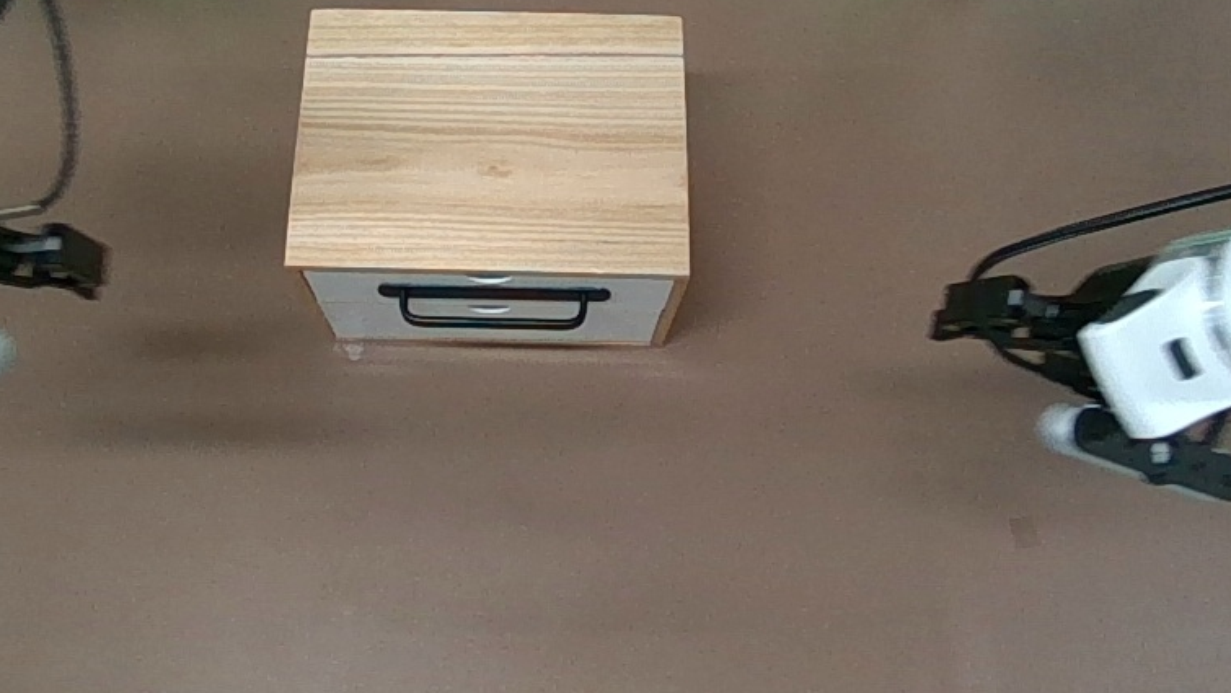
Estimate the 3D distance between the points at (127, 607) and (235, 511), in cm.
13.3
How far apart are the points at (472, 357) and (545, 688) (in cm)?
33.5
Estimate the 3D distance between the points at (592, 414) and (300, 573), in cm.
32.9
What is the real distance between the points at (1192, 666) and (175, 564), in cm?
97.5
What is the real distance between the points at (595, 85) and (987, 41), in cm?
54.8
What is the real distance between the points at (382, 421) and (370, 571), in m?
0.150
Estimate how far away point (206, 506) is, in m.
1.057
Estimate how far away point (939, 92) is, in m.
1.203
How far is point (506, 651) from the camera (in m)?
1.011
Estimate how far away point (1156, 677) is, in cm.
100.0
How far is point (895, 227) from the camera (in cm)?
115.0
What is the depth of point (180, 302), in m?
1.127
